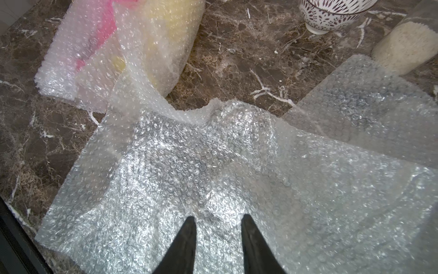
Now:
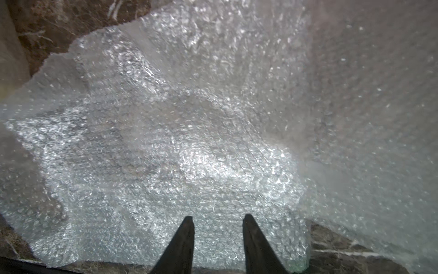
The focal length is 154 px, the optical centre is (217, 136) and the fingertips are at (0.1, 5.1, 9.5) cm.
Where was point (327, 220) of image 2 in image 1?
out of view
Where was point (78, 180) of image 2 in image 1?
[141, 179]
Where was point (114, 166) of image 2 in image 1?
[181, 190]
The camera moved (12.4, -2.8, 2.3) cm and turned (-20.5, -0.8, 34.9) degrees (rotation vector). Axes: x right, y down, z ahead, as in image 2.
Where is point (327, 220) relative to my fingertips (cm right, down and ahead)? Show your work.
Same point in image 1: out of view, so can't triangulate
Estimated depth: about 18.1 cm
Right of the camera: about 12.9 cm
Down from the camera: about 9.3 cm
Offset = (right, down, depth) - fingertips = (12.9, 9.3, 18.1) - (0.1, 5.1, 9.5) = (12.8, 4.2, 8.6) cm
Would the fingertips close on that exact spot? no
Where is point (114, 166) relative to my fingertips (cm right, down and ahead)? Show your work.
Same point in image 1: (181, 190)
Lens distortion: small
Without the rotation = (181, 190) rotated by (20.5, 0.8, -34.9) degrees = (205, 145)
Shift in x = 205 - 114 = 91 px
Pixels from centre = 205 - 217 = -12 px
Depth = (focal length * move right - pixels from centre * move ahead) / shift = (154 * 12.4 - (-12) * 2.3) / 91 = (1909.6 - (-27.6)) / 91 = 1937.2 / 91 = 21.3 cm
Right of the camera: about -14.4 cm
Down from the camera: about 3.9 cm
Offset = (right, down, depth) - fingertips = (-14.4, 3.9, 21.3) - (0.1, 5.1, 9.5) = (-14.5, -1.2, 11.8) cm
Would the fingertips close on that exact spot? no
